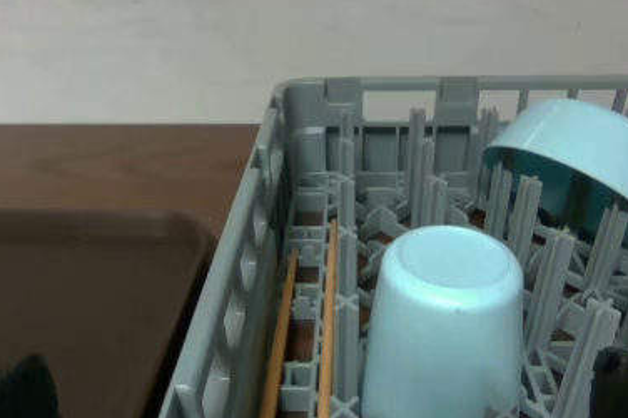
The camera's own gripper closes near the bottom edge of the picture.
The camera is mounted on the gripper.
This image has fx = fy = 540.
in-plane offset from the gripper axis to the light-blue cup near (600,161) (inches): right 6.3, down 1.3
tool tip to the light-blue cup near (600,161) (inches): 10.4
